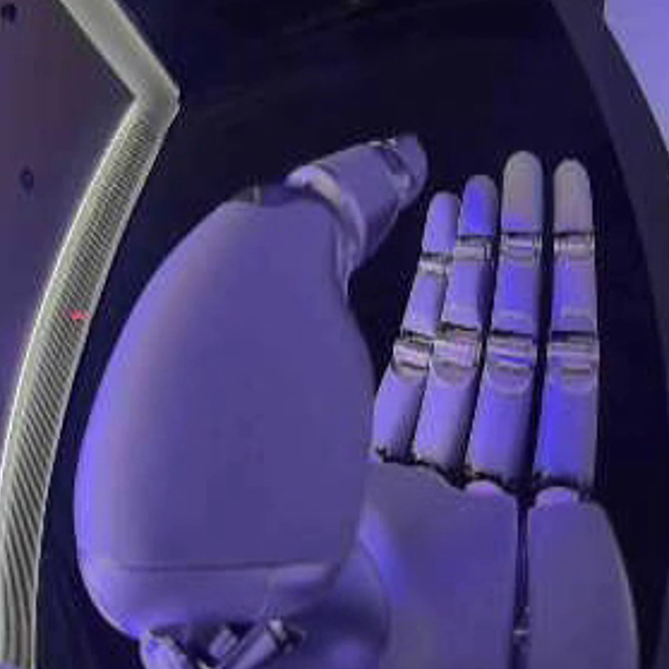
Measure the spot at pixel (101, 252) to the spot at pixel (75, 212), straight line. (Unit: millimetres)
198 millimetres

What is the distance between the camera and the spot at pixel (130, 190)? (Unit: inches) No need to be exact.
52 inches

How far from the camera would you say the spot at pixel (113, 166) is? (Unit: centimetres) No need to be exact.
124 centimetres

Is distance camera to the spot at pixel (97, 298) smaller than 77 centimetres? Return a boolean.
False

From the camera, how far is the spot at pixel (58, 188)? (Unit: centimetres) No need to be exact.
105 centimetres

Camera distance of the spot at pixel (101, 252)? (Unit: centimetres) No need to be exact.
123 centimetres

